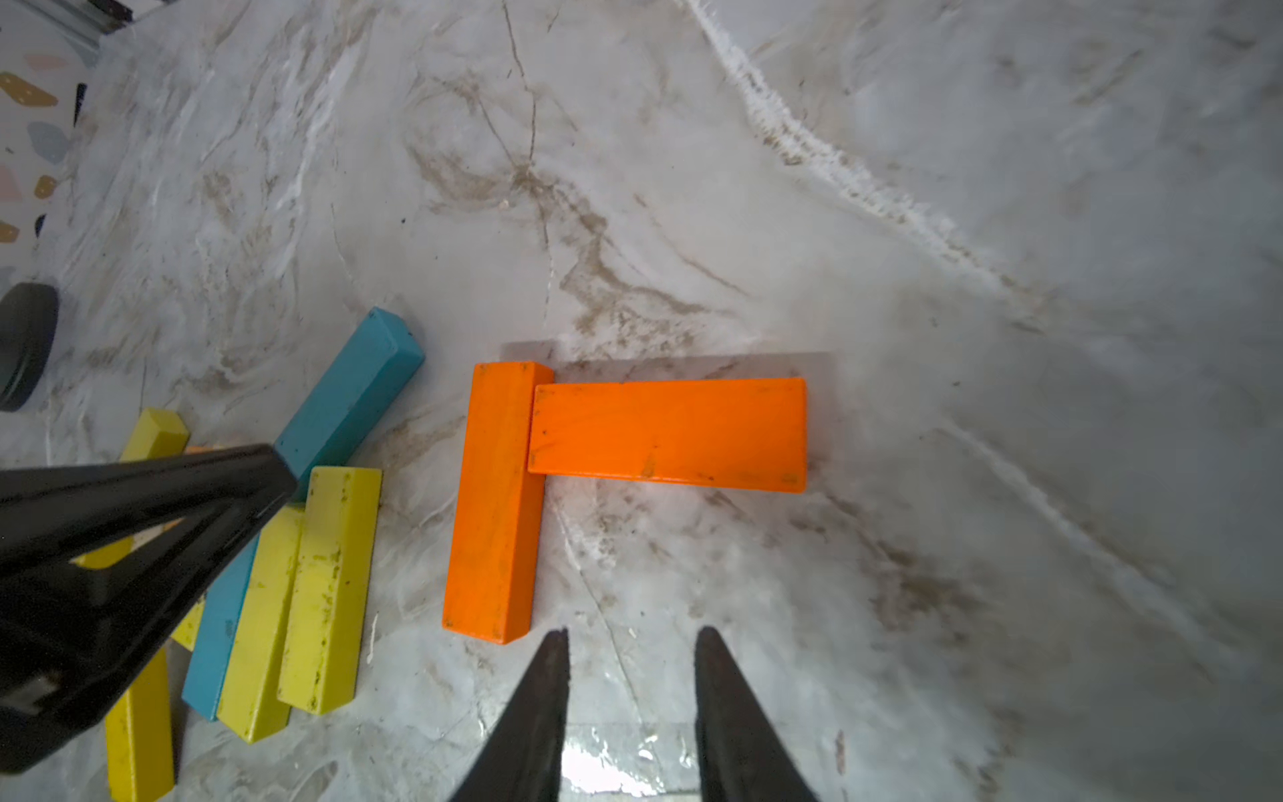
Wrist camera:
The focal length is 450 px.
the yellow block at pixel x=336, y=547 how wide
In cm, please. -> 3 cm.
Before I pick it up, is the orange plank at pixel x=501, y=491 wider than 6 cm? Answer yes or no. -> No.
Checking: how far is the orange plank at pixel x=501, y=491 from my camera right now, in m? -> 0.16 m.
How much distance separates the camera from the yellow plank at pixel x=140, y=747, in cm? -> 22 cm.
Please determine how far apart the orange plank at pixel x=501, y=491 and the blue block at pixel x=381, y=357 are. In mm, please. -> 87 mm.
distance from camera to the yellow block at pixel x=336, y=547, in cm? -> 19 cm.
